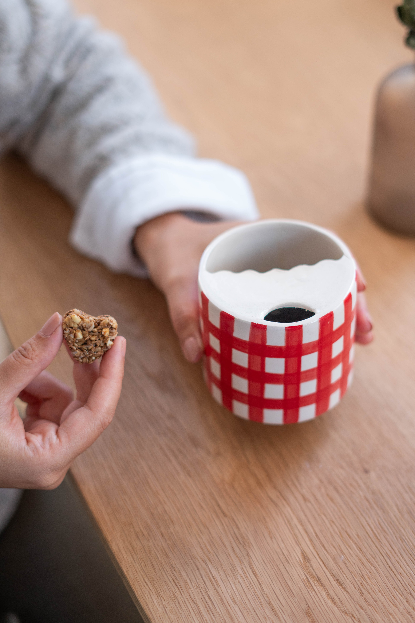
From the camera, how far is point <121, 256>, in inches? about 20 inches
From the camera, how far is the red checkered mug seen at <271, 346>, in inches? about 14 inches
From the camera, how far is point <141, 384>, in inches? about 17 inches
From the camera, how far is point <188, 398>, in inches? about 17 inches
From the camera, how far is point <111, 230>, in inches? about 20 inches
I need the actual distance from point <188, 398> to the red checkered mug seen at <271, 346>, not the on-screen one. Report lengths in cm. about 10 centimeters
